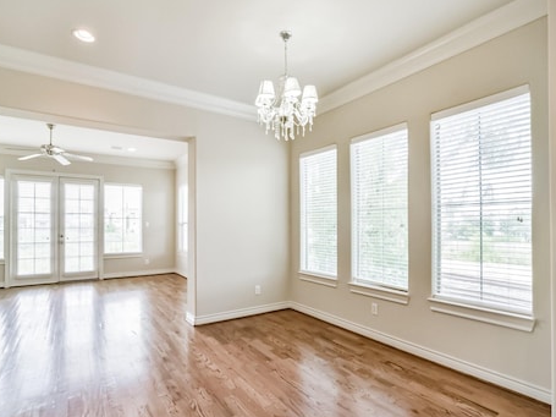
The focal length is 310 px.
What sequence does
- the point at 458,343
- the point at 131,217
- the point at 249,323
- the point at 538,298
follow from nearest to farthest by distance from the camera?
the point at 538,298
the point at 458,343
the point at 249,323
the point at 131,217

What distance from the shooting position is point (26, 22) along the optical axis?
98.9 inches

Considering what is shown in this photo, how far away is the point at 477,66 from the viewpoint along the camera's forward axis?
8.70ft

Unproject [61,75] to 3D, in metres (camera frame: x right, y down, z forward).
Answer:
(-2.19, -1.34, 3.15)

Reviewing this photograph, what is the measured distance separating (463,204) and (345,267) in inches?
61.9

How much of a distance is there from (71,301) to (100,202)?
2.72 m

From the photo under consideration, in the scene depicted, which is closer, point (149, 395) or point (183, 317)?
point (149, 395)

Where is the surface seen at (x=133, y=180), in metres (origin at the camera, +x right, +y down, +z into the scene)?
(-3.54, -0.68, 7.56)

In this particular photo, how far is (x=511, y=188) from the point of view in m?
2.41

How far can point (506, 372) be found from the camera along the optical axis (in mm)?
2363

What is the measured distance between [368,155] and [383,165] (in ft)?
0.82

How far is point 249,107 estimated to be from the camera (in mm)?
4277

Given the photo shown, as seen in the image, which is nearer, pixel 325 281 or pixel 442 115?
pixel 442 115

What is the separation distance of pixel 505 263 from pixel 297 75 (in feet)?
8.79

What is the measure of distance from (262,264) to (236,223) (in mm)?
732

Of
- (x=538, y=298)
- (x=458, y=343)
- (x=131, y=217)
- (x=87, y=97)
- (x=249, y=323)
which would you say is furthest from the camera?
(x=131, y=217)

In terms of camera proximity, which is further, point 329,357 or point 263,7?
point 329,357

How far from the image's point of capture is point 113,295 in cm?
552

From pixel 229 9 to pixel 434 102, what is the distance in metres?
1.97

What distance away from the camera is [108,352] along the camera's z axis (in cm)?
306

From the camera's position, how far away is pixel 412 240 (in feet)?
10.0

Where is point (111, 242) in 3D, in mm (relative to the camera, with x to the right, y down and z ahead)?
(-3941, 819, 7240)

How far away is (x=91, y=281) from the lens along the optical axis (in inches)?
265
